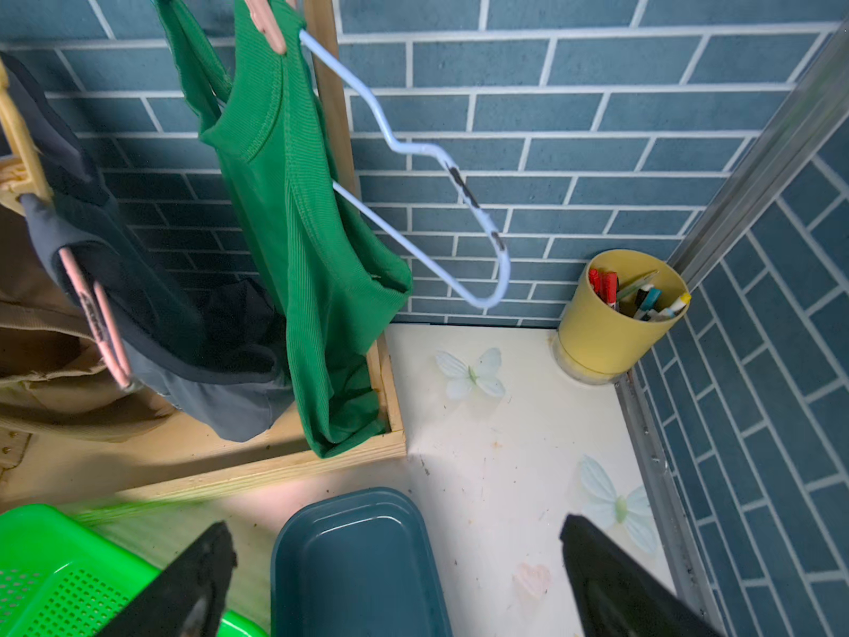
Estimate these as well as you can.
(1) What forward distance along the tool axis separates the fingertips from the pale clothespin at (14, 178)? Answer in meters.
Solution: 0.104
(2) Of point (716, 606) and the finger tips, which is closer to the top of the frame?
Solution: the finger tips
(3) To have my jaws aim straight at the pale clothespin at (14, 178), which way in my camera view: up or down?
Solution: up
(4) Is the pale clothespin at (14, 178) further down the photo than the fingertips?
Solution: no
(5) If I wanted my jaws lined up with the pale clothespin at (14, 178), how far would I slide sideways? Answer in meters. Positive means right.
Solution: -0.165
